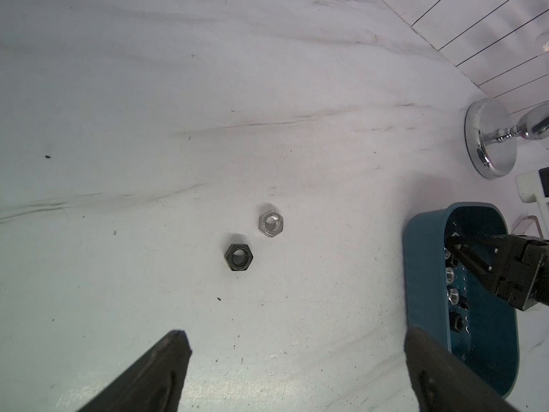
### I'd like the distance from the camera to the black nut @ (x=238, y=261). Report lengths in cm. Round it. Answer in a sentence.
By my estimate, the black nut @ (x=238, y=261) is 23 cm from the camera.

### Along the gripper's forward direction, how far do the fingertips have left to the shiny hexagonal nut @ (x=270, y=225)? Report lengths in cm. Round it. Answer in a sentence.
Only counting the approach direction, the shiny hexagonal nut @ (x=270, y=225) is forward of the fingertip plane by 15 cm.

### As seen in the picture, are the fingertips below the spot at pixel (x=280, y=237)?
Yes.

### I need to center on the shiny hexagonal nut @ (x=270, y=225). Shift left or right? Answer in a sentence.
Aligning the TCP with the shiny hexagonal nut @ (x=270, y=225) requires a shift to the left.

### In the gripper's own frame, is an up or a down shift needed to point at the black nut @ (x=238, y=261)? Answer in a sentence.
In the tool frame, the vertical direction toward the black nut @ (x=238, y=261) is down.

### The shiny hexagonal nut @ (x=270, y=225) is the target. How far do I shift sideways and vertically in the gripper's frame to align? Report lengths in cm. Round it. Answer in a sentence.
To center the shiny hexagonal nut @ (x=270, y=225) on the tool axis, the gripper moves 2 cm left and 4 cm down.

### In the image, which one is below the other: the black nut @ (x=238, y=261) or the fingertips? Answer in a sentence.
The fingertips appear below the black nut @ (x=238, y=261) in the image.

